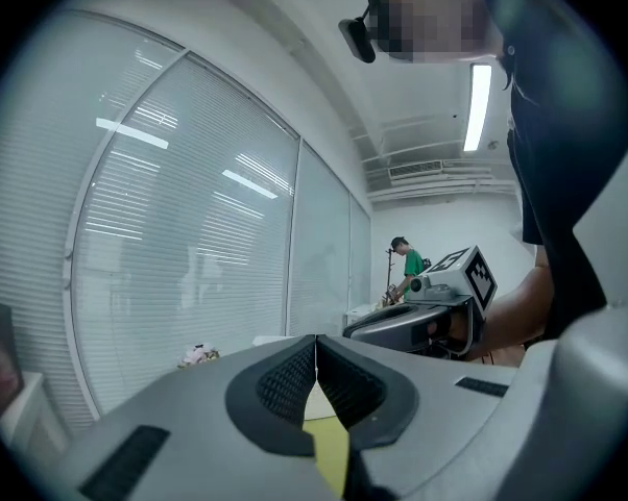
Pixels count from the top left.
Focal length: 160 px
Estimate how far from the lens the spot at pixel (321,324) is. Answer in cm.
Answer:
131.6cm
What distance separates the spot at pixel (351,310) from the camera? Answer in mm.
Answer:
1824mm
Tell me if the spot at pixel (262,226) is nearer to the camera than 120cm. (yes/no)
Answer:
yes
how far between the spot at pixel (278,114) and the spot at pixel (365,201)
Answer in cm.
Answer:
191.7cm
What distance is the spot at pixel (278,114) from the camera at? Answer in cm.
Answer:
96.1cm
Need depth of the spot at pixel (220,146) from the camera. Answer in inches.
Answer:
26.2in
